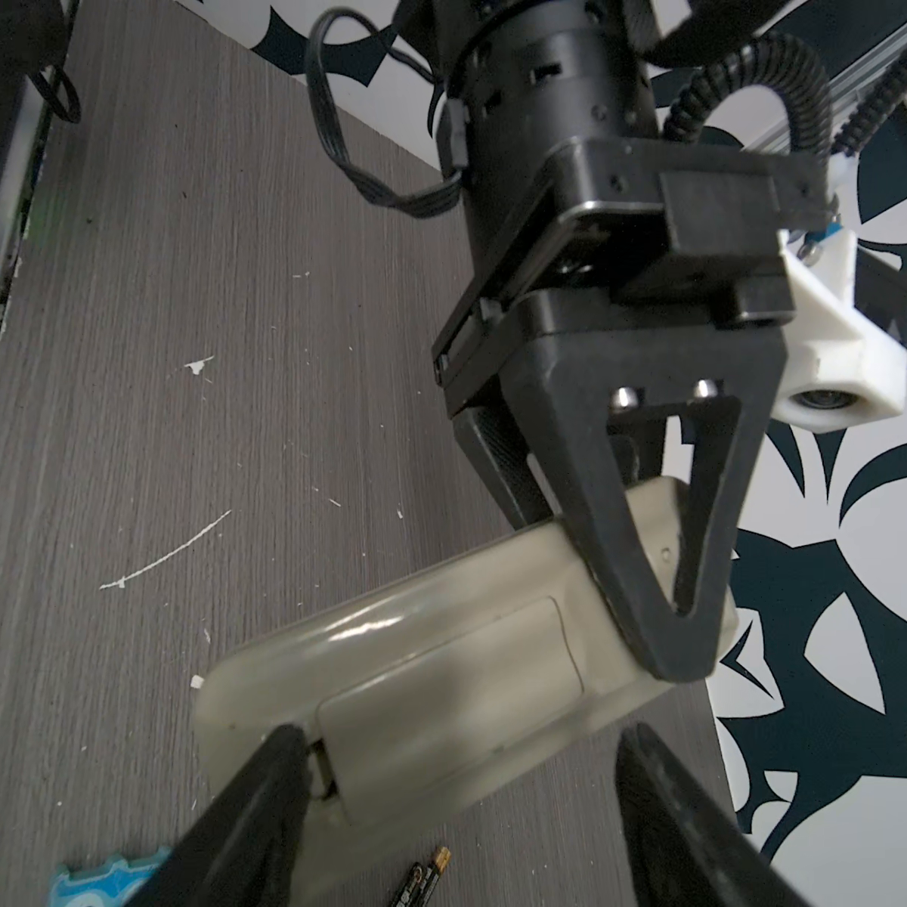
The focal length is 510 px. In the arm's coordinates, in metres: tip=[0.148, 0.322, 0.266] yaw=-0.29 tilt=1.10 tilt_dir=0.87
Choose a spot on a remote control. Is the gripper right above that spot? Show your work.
Remote control: at (450, 684)
Where the gripper would land: (422, 750)
Error right in the picture ≈ 0.004 m
Error up in the picture ≈ 0.012 m
Picture right, in the arm's axes = (cos(yaw), sin(yaw)) = (cos(-0.29), sin(-0.29)) = (0.958, -0.286)
Picture up, in the arm's axes = (-sin(yaw), cos(yaw)) = (0.286, 0.958)
Move = error right * picture right + error up * picture up = 0.004 * (0.958, -0.286) + 0.012 * (0.286, 0.958) = (0.007, 0.010) m
Goal = tip + move = (0.148, 0.322) + (0.007, 0.010) = (0.155, 0.332) m
Length of the move = sqrt(0.007^2 + 0.010^2) = 0.012 m
Lined up (within 0.02 m)? 0.012 < 0.02, so yes
